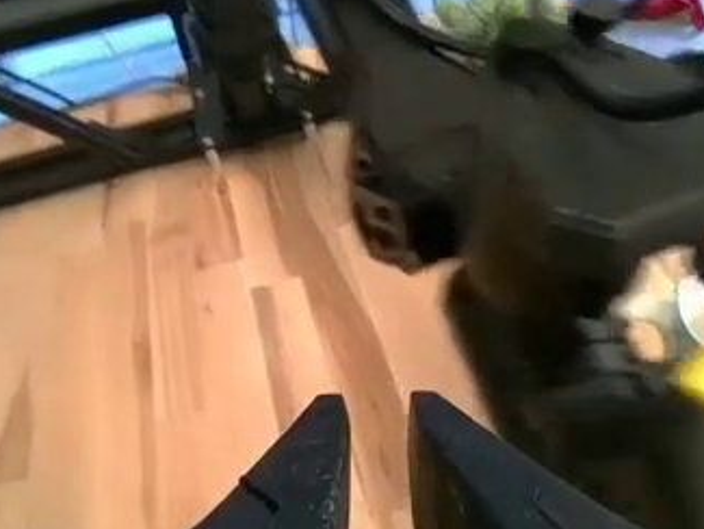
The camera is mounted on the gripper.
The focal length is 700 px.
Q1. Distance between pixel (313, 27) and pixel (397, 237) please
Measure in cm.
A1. 11.6 centimeters

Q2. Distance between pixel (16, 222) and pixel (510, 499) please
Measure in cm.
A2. 73.9 centimeters

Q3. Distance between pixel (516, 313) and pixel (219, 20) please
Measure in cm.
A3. 50.8 centimeters

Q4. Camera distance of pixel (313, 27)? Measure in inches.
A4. 12.3 inches

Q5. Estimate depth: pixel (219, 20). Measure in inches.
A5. 24.7 inches

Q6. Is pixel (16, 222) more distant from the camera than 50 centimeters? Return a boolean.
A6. True

